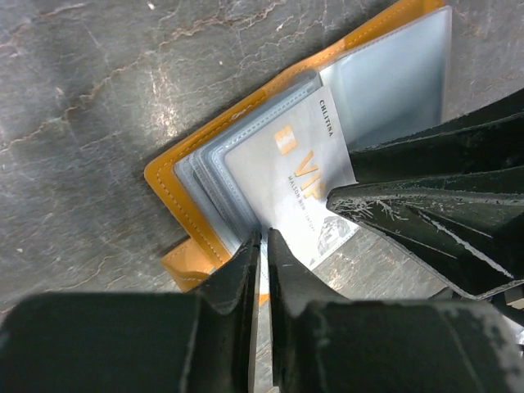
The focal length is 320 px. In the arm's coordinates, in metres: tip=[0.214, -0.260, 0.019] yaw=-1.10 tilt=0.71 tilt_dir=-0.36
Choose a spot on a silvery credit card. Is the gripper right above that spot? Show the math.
Silvery credit card: pixel (297, 157)
Going straight down, the gripper lands at: (248, 228)
Gap right in the picture ≈ 0.017 m
Gap up in the picture ≈ 0.037 m
Picture right, in the arm's axes = (cos(yaw), sin(yaw)) = (cos(-1.10), sin(-1.10)) = (0.454, -0.891)
Picture up, in the arm's axes = (-sin(yaw), cos(yaw)) = (0.891, 0.454)
Move = gap right · picture right + gap up · picture up = 0.017 · (0.454, -0.891) + 0.037 · (0.891, 0.454) = (0.041, 0.002) m
Goal = tip + move = (0.214, -0.260) + (0.041, 0.002) = (0.255, -0.258) m
Length of the move = √(0.041² + 0.002²) = 0.041 m
Lined up (within 0.02 m)? 0.041 ≥ 0.02, so no
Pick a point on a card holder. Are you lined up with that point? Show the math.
Card holder: pixel (205, 243)
Going straight down, the gripper lands at: (248, 228)
Gap right in the picture ≈ -0.025 m
Gap up in the picture ≈ 0.002 m
Picture right, in the arm's axes = (cos(yaw), sin(yaw)) = (cos(-1.10), sin(-1.10)) = (0.454, -0.891)
Picture up, in the arm's axes = (-sin(yaw), cos(yaw)) = (0.891, 0.454)
Move = gap right · picture right + gap up · picture up = -0.025 · (0.454, -0.891) + 0.002 · (0.891, 0.454) = (-0.010, 0.023) m
Goal = tip + move = (0.214, -0.260) + (-0.010, 0.023) = (0.204, -0.237) m
Length of the move = √((-0.010)² + 0.023²) = 0.025 m
Lined up (within 0.02 m)? 0.025 ≥ 0.02, so no
